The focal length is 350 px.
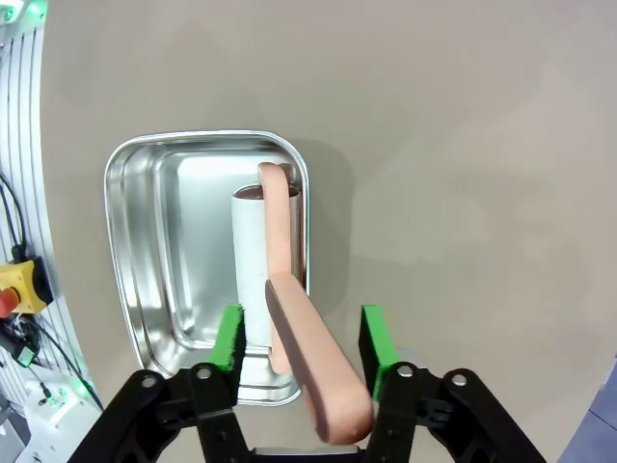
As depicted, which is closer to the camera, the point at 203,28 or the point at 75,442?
the point at 203,28

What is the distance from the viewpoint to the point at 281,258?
0.190 meters

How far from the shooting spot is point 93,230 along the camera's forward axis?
0.260m

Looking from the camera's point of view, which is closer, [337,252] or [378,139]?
[378,139]

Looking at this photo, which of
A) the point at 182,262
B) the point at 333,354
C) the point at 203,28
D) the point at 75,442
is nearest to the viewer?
the point at 333,354

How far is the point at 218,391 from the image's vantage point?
9.0 centimetres

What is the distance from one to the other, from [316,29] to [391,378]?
0.215 m

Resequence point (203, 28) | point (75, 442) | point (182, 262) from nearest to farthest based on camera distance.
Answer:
point (203, 28)
point (182, 262)
point (75, 442)

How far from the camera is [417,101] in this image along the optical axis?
218 millimetres

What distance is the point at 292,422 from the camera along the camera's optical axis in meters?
0.306

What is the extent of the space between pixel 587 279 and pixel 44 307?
704mm

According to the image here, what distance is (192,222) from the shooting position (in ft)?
0.826

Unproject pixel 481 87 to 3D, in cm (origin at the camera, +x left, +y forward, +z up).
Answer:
(-12.2, 21.1, 10.7)

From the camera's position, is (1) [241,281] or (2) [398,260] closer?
(1) [241,281]

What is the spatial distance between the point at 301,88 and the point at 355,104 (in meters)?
0.038

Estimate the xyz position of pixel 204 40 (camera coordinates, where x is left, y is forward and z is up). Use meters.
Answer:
(0.075, 0.213, 0.141)

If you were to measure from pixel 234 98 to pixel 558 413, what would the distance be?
0.460 meters

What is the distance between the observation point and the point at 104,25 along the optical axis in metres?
0.210

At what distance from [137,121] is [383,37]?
188mm

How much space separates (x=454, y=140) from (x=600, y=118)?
14.6 centimetres

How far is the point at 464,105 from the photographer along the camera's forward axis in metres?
0.216

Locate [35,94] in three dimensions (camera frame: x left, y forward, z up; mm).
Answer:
(400, 363, 210)

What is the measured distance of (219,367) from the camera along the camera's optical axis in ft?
0.339
